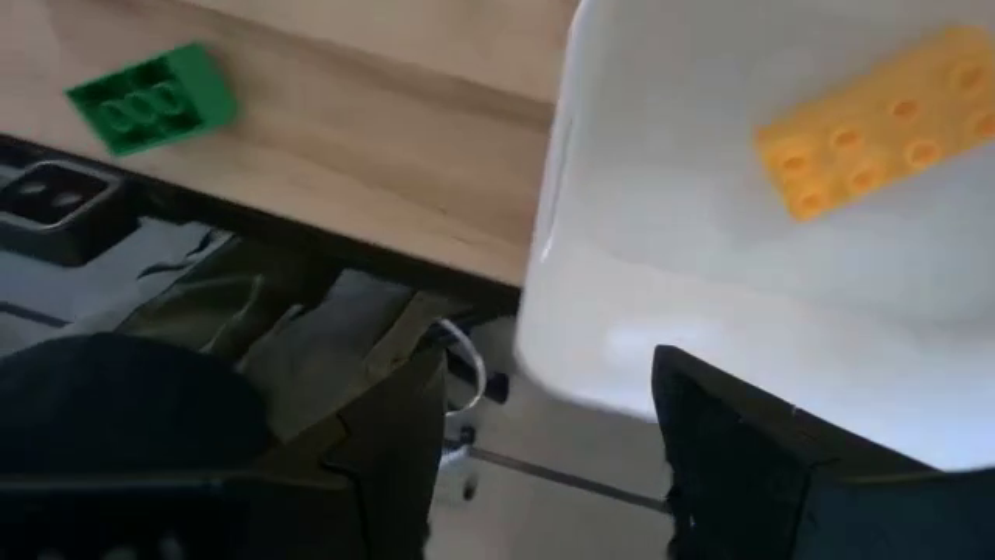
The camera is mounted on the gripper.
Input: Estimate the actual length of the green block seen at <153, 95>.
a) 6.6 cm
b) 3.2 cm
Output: a) 6.6 cm
